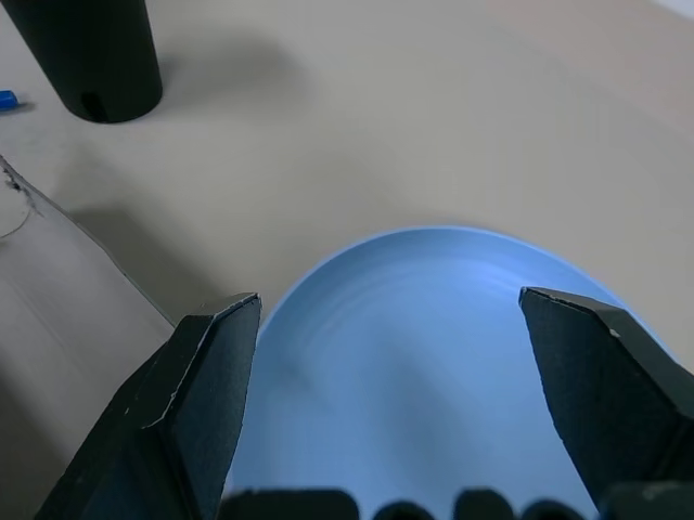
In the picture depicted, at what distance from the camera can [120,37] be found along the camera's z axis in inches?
8.19

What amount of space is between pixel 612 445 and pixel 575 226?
20.1cm

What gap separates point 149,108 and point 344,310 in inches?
6.68

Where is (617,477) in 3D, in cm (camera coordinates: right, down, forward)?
(4.5, 3.6, 6.9)

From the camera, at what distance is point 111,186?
219 mm

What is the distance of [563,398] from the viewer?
8.4 cm

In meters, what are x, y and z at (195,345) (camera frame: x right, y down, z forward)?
(-0.025, 0.014, 0.072)

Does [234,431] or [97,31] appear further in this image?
[97,31]

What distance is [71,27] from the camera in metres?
0.193

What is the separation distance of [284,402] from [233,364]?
0.097 metres

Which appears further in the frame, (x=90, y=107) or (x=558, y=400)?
(x=90, y=107)

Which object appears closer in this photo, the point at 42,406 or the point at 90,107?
the point at 42,406

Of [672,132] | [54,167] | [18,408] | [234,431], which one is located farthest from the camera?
[672,132]

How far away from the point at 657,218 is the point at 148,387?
29.4 cm

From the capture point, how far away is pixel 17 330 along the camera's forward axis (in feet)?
0.567

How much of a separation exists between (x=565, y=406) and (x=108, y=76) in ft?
0.811

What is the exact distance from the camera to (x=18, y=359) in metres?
0.168

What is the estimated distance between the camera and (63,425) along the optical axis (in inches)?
6.21

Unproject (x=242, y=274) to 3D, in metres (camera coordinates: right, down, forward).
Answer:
(-0.047, 0.007, 0.202)

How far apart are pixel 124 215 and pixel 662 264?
288 millimetres

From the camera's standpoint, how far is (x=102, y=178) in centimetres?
22.1

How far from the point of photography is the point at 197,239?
20.9cm

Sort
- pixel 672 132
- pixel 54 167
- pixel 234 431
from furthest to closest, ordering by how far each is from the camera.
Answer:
pixel 672 132 > pixel 54 167 > pixel 234 431
